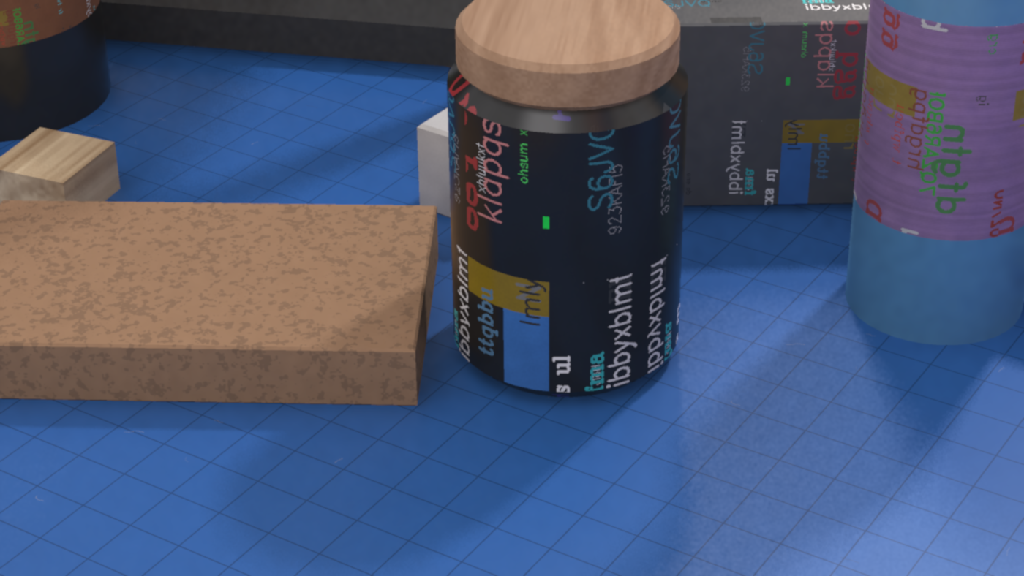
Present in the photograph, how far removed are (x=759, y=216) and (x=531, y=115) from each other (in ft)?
0.58

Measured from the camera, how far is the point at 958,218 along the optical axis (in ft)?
2.22

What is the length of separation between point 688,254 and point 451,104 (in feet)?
0.47

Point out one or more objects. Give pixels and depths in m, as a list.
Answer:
- box [215, 301]: 0.688 m
- jar [567, 191]: 0.632 m

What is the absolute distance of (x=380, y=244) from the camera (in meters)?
0.72

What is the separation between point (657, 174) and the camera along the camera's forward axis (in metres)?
0.64

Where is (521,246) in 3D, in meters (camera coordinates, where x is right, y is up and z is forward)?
(0.003, 0.013, 0.645)

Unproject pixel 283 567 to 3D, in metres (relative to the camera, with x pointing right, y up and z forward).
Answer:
(-0.065, -0.080, 0.605)

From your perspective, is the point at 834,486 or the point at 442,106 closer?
the point at 834,486

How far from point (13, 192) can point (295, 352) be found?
0.17m

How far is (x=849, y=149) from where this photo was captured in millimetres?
767

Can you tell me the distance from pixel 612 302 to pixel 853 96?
6.08 inches

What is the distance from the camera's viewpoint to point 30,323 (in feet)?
2.22

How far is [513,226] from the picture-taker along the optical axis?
64.3 centimetres

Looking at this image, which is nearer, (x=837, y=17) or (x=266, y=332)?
(x=266, y=332)

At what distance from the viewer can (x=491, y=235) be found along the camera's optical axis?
2.131ft

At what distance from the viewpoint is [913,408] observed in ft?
2.20
